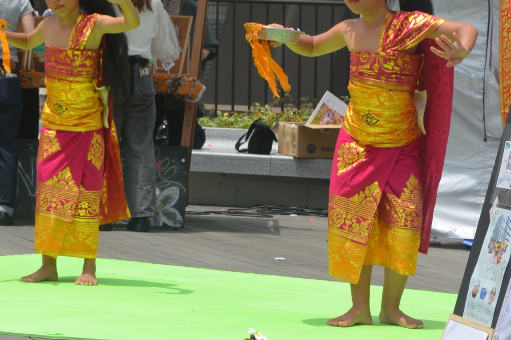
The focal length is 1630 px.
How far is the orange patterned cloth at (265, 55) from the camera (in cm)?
726.1
